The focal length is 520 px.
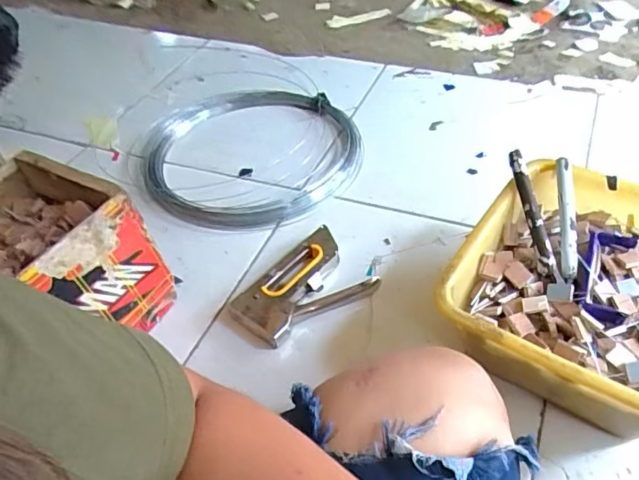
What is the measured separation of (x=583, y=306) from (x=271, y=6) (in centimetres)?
132.8

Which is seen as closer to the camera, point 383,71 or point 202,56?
point 383,71

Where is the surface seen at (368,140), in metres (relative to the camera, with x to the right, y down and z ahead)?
(0.087, -0.165, 0.901)

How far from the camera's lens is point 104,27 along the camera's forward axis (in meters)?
1.218

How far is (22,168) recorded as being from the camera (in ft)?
2.063

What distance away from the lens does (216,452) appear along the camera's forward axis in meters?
0.269

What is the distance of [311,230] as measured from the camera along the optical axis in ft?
2.411

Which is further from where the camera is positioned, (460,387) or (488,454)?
(460,387)

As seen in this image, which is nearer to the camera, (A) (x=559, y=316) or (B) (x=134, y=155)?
(A) (x=559, y=316)

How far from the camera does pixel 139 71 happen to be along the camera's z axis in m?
1.066

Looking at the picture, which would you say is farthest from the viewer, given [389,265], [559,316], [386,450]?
[389,265]

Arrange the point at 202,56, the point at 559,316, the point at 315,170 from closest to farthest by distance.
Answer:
the point at 559,316
the point at 315,170
the point at 202,56

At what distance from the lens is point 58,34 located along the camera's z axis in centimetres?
120.8

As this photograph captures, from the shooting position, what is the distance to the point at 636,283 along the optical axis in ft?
1.705

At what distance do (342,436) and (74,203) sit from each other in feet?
1.312

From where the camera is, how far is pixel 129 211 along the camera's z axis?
0.580 m

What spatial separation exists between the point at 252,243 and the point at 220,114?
309mm

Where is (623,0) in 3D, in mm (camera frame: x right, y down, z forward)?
(851, -665, 1438)

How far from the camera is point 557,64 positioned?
1220 mm

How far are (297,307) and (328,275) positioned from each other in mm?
64

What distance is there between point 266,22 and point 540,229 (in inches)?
46.41

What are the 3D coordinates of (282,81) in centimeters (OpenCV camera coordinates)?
(-6.4, -29.7, 104.6)

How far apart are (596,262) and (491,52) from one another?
100.4 centimetres
